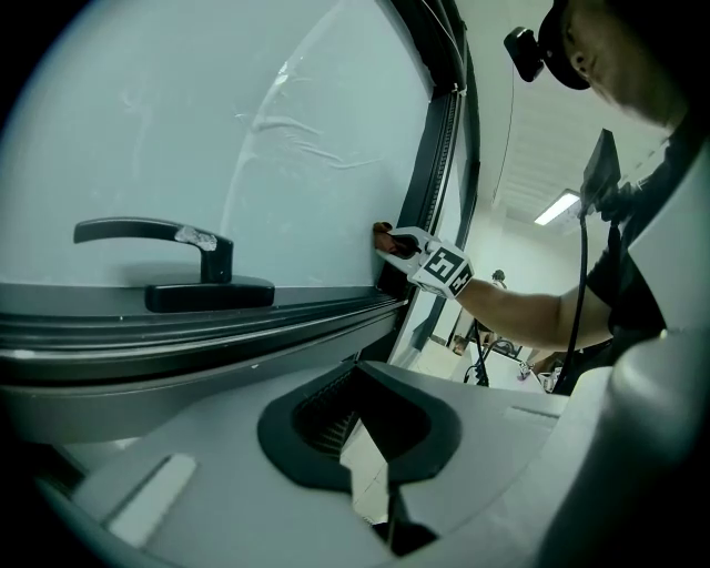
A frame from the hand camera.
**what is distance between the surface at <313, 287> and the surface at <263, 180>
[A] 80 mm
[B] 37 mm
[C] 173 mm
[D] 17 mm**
[C] 173 mm

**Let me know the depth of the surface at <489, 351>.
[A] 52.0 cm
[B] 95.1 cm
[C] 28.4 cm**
[B] 95.1 cm

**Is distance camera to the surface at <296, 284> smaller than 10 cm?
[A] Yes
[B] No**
[B] No

